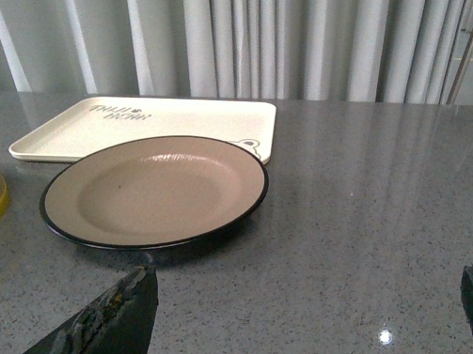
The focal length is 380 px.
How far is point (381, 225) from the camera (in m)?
0.411
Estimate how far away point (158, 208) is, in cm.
39.1
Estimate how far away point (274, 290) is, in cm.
32.4
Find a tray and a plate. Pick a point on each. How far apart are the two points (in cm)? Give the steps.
Tray: at (100, 122), depth ≈ 66.3 cm
Plate: at (165, 192), depth ≈ 42.2 cm
Difference across the image ≈ 22.2 cm
Depth difference = 66.3 − 42.2 = 24.1 cm
Distance = √(difference across the image² + depth difference²) = √(22.2² + 24.1²) = 32.8 cm
